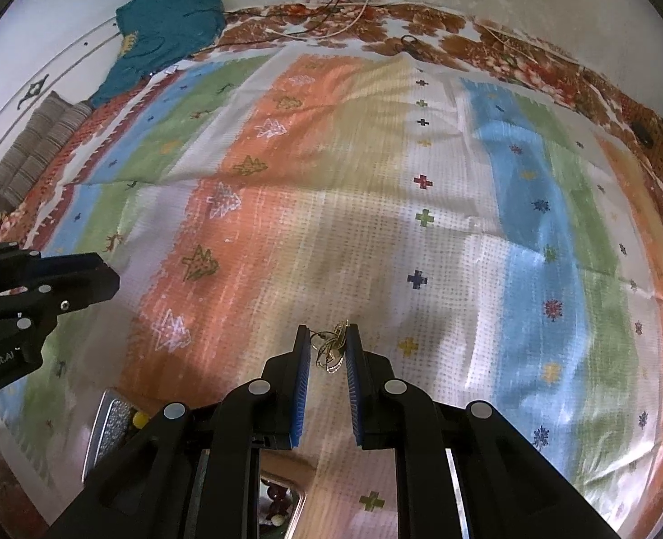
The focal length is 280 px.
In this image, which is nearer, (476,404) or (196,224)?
(476,404)

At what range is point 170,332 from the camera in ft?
0.68

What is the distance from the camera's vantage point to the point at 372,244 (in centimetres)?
23.4

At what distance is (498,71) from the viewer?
42.3cm

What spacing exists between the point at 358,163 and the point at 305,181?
0.06 m

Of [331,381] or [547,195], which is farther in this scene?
[547,195]

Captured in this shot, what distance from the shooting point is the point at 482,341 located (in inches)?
7.50

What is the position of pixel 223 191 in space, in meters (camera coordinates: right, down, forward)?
(-0.109, -0.078, 0.257)

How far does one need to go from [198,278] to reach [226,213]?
0.231 feet

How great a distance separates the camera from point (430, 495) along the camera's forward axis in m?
0.04

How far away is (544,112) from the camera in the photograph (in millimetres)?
354

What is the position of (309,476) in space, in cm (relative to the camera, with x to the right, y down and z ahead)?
(-1.5, 14.4, 15.3)

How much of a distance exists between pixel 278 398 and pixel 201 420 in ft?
0.08

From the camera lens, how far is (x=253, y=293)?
0.22m

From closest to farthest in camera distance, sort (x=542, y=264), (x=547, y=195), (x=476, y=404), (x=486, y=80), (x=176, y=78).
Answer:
(x=476, y=404) < (x=542, y=264) < (x=547, y=195) < (x=486, y=80) < (x=176, y=78)

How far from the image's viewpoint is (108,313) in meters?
0.20

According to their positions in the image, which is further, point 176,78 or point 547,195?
point 176,78

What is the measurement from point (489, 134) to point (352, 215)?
25.1 centimetres

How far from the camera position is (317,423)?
0.17 meters

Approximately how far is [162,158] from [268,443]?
37.8 cm

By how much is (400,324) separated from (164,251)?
22.8 centimetres

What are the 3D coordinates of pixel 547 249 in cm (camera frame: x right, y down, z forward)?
(21.7, -2.0, 21.8)

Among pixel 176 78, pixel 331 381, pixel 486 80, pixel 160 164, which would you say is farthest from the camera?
pixel 176 78
